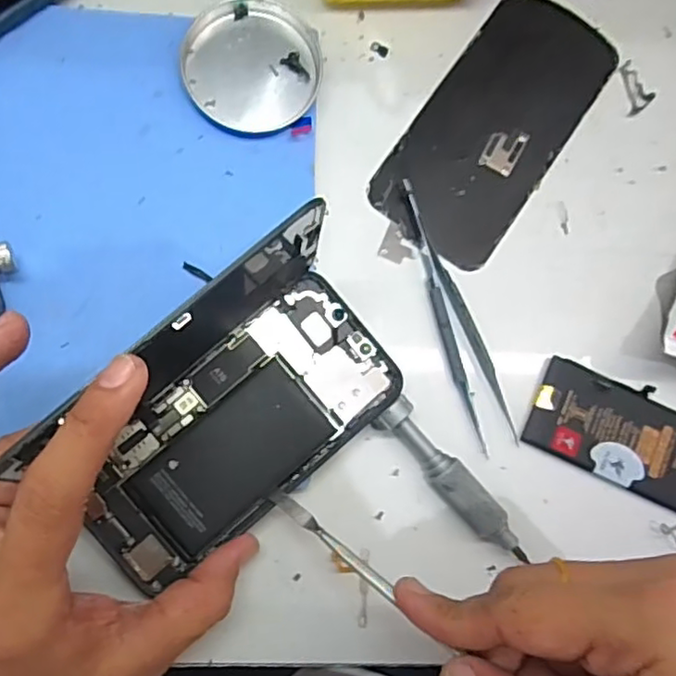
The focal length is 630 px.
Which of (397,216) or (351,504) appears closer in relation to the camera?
(351,504)

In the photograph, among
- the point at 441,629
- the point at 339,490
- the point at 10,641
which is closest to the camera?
the point at 10,641

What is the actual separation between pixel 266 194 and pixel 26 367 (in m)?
0.134

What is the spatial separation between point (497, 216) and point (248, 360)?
0.482 ft

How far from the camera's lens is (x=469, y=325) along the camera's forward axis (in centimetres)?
30.9

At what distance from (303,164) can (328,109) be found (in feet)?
0.122

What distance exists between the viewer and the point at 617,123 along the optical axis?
0.356 m

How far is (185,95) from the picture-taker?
301mm

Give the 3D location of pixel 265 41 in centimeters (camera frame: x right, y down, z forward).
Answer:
(-3.7, -14.0, 31.5)

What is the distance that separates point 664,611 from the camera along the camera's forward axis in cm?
17.2

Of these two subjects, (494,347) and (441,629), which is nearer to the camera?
(441,629)

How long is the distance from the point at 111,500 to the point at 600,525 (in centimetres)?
22.4

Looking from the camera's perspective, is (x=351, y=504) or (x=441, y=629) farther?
(x=351, y=504)

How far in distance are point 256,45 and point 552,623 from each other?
0.906 ft

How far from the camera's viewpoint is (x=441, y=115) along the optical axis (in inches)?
13.19

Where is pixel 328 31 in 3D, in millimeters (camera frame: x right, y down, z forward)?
(-7, -151, 334)

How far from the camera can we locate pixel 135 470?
0.253m

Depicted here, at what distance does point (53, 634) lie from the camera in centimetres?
18.1

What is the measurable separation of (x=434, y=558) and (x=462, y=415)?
6.7cm

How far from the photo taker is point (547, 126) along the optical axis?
34.4cm

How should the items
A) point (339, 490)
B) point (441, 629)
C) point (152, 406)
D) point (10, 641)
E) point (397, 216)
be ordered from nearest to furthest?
point (10, 641), point (441, 629), point (152, 406), point (339, 490), point (397, 216)

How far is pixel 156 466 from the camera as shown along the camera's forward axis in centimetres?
25.5

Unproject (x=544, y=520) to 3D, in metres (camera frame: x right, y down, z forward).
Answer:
(0.095, 0.087, 0.301)
